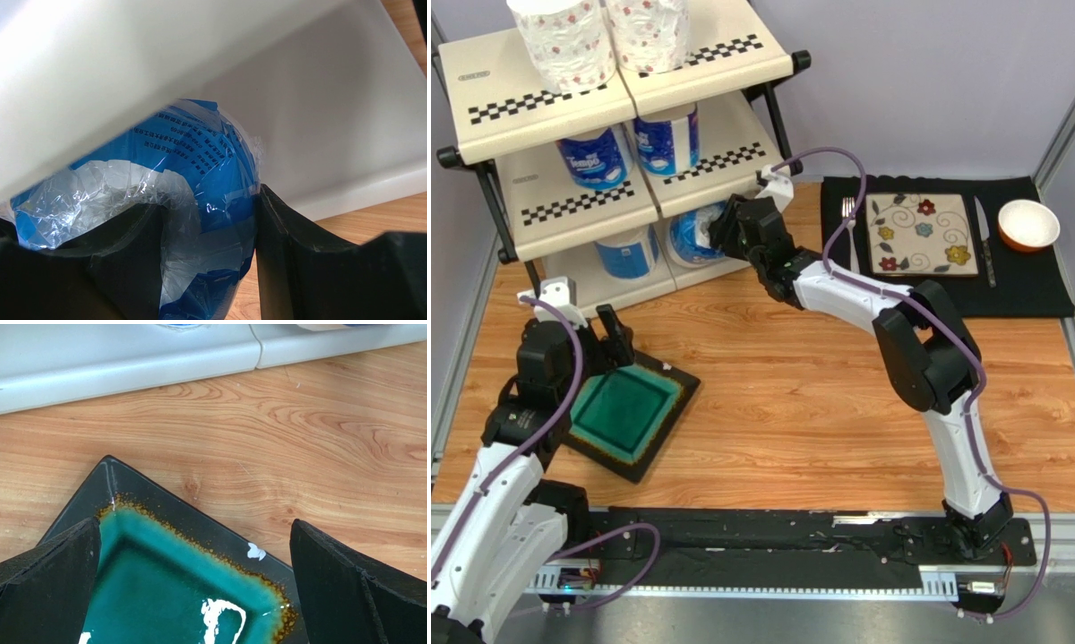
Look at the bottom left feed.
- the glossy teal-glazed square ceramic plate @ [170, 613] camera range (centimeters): 26.5
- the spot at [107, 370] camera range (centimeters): 27.7
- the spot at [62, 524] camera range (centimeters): 24.6
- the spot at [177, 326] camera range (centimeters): 30.2
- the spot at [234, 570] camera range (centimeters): 28.0
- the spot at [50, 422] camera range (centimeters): 28.2
